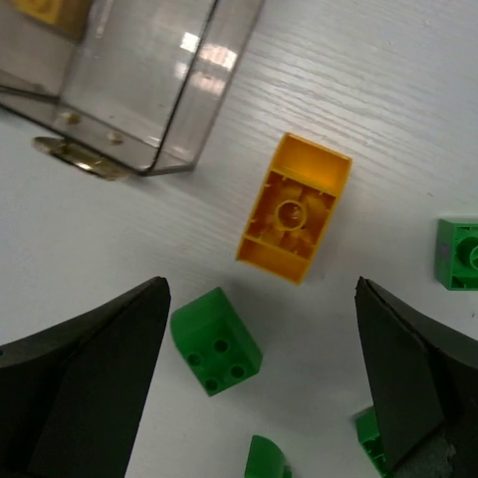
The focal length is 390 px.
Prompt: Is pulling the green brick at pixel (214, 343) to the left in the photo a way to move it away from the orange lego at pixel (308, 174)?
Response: yes

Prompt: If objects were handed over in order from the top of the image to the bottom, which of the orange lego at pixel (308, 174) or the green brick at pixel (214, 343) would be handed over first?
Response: the orange lego

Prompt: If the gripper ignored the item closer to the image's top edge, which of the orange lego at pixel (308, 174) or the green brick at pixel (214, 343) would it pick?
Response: the green brick

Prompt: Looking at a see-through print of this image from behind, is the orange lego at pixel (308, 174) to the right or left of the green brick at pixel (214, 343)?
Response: left

